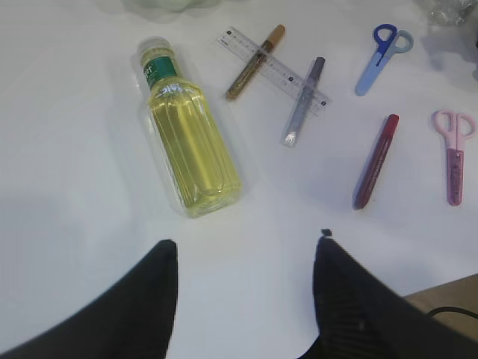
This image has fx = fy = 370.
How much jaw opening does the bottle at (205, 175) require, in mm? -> 58 mm, roughly.
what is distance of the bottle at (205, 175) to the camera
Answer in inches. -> It's 13.8 in away.
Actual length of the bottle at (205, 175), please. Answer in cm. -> About 20.4 cm.
